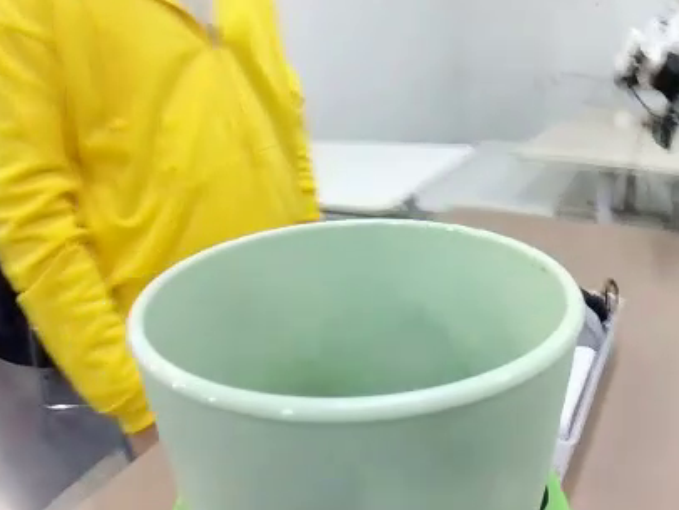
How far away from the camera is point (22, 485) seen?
183.2 cm

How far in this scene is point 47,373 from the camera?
2.515 metres

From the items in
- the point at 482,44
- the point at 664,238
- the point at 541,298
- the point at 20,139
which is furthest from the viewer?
the point at 482,44

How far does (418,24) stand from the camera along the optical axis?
3261 millimetres

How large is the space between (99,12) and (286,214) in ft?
1.210

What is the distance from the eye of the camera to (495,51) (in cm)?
346.0

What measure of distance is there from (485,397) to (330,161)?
1.687 meters

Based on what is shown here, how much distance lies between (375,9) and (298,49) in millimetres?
653

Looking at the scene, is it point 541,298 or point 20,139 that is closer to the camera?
point 541,298

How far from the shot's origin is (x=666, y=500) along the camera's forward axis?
1.524 ft

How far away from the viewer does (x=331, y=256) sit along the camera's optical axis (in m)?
0.137

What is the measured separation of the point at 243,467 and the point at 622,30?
3.572 meters

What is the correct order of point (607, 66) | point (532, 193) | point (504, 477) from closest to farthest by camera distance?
point (504, 477)
point (532, 193)
point (607, 66)

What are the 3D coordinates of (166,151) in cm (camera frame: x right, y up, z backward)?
(-19.3, 11.9, -65.5)

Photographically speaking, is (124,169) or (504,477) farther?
(124,169)

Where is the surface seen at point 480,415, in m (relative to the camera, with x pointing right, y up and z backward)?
(0.018, -0.021, -0.075)

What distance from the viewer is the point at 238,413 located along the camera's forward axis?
7.3cm

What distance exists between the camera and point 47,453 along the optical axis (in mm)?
1997

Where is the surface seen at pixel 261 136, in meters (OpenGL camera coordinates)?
(-0.098, 0.152, -0.760)

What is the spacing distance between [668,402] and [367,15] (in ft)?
8.739

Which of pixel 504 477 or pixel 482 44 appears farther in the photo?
pixel 482 44

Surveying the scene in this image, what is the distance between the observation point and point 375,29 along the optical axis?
9.713 ft

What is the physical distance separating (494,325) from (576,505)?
45.0cm
